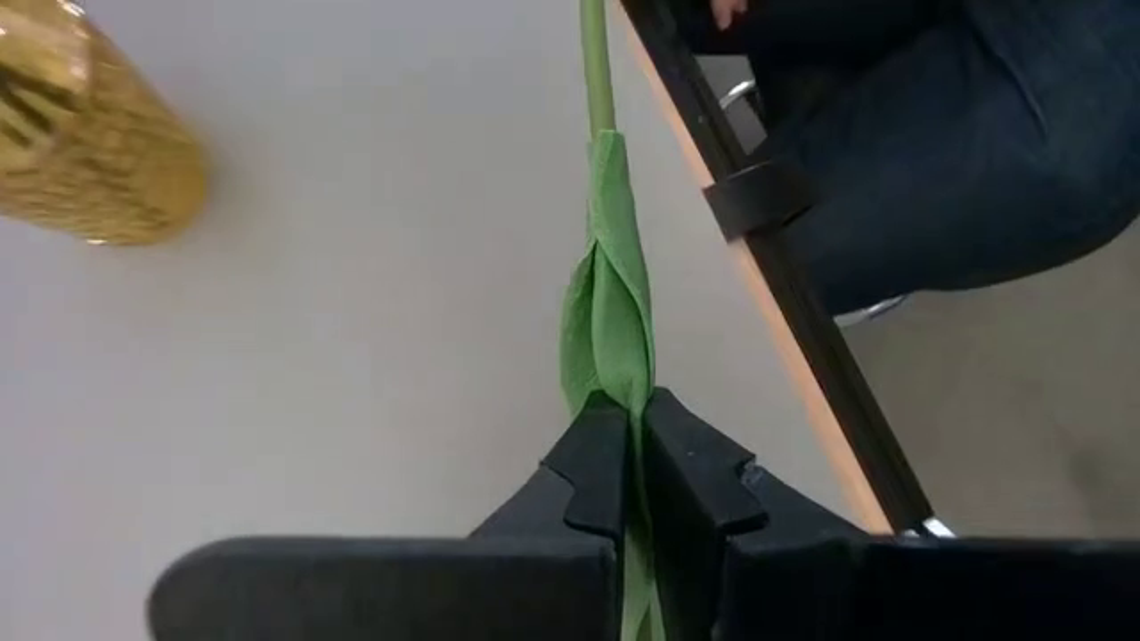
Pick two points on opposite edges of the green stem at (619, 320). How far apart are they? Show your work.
True size: about 1.7 cm
Opposite edges: (562, 324), (651, 318)
Size in pixels = sqrt((651 - 562)^2 + (324 - 318)^2) = 89 px
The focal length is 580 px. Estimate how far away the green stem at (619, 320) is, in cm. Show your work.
Distance = focal length * true size / size in pixels = 580 * 1.7 / 89 = 11.1 cm
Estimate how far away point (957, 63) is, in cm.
46.8
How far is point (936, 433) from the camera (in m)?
0.966
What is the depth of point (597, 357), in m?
0.104
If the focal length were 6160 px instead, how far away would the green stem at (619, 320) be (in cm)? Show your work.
Distance = focal length * true size / size in pixels = 6160 * 1.7 / 89 = 117.7 cm
